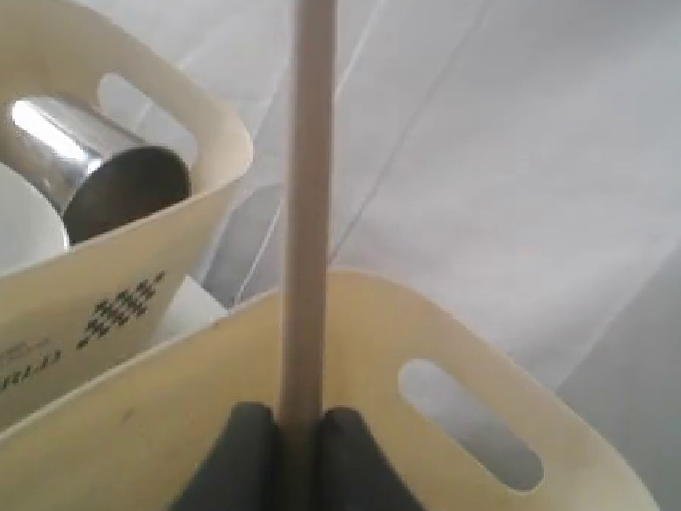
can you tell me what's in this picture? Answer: a dark gripper is holding a thin wooden-looking stick over a cream-colored bin, with another bin on the left holding a shiny metal cup and something round and white.
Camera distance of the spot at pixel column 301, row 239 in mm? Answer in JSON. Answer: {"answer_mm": 109}
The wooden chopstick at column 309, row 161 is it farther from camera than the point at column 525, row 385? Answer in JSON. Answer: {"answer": false}
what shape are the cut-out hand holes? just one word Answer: oval
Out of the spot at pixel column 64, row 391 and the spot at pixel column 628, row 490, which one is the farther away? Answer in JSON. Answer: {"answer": "spot at pixel column 64, row 391"}
